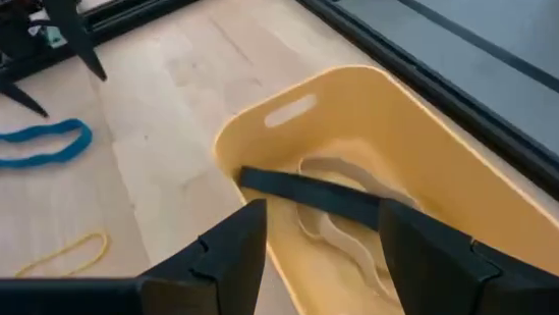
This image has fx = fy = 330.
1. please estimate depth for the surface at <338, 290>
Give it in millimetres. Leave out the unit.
237
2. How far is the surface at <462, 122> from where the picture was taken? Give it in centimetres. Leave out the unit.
29.6
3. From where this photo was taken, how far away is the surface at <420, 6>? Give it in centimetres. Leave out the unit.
180.1
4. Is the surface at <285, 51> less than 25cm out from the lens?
No.
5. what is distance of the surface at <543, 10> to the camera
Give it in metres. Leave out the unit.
1.616
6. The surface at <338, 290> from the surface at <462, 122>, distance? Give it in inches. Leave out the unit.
7.4
